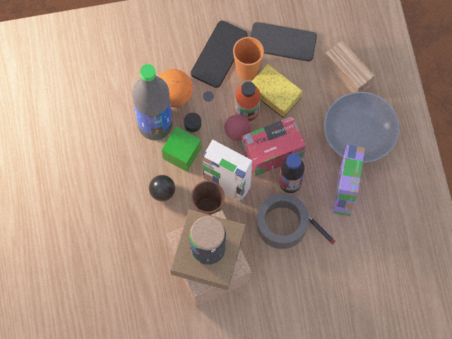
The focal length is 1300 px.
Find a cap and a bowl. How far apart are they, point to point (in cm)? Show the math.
Cap: at (192, 122), depth ≈ 282.3 cm
Bowl: at (361, 125), depth ≈ 284.3 cm
Gap in the image plane ≈ 36.9 cm
Depth gap = 284.3 − 282.3 = 2.0 cm
Total distance = √(gap in the image plane² + depth gap²) = √(36.9² + 2.0²) = 37.0 cm
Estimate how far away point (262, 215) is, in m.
2.732
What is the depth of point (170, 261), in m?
2.750
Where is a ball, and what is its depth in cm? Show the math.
Location: (162, 188)
Edge pixels: (162, 174), (162, 200)
Span in the image = 200 − 174 = 26 px
Actual span ≈ 5.5 cm
Depth = focal length × actual span ÷ span in the image = 1300 × 5.5 ÷ 26 = 275.0 cm
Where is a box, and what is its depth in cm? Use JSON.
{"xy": [349, 180], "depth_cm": 262.8}
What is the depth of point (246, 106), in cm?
276.4
